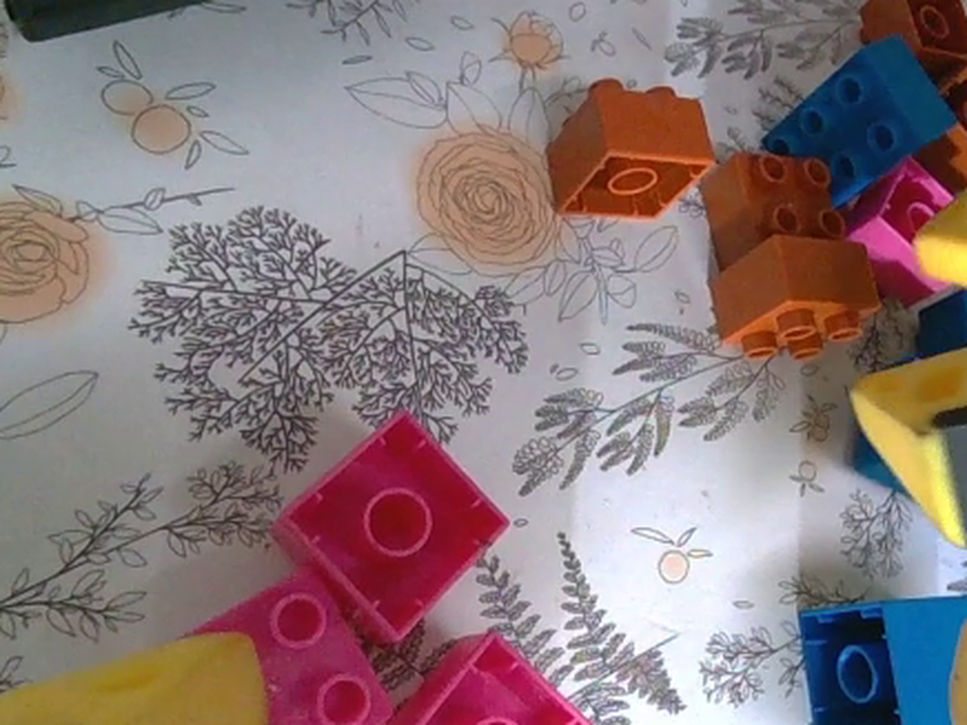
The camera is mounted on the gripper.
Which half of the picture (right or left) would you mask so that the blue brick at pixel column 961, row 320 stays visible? Left
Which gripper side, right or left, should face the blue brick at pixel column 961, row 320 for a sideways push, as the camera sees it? Right
